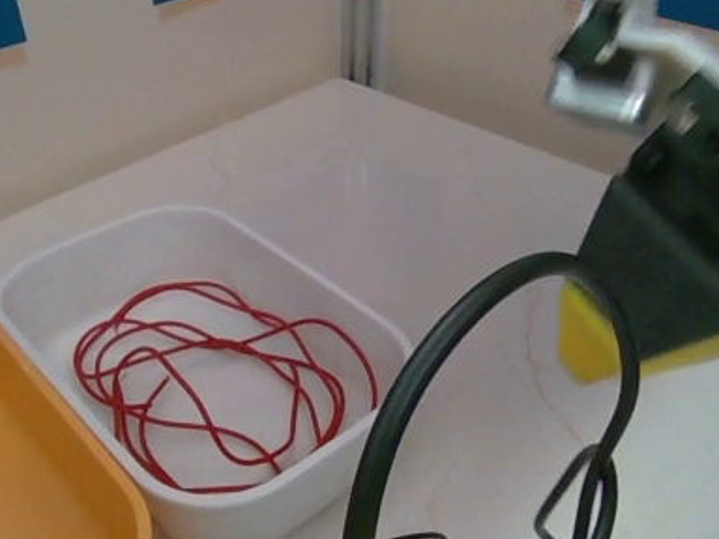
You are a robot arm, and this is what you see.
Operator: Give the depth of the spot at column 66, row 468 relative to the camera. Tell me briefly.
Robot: Depth: 0.378 m.
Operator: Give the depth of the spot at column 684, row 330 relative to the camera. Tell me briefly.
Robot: Depth: 0.217 m.
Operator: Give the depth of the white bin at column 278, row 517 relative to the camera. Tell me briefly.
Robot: Depth: 0.342 m.
